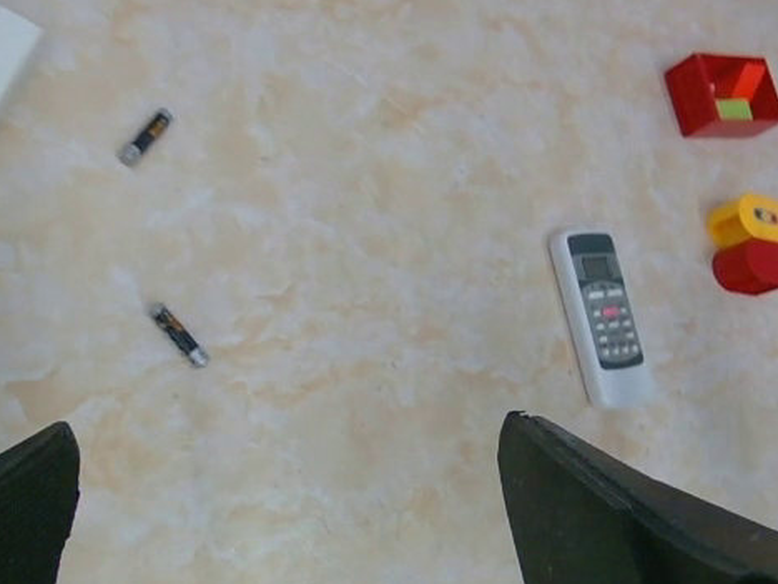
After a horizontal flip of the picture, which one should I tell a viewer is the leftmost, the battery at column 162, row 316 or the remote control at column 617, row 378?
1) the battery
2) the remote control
2) the remote control
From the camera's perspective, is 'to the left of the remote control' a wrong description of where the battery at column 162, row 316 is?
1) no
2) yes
1) no
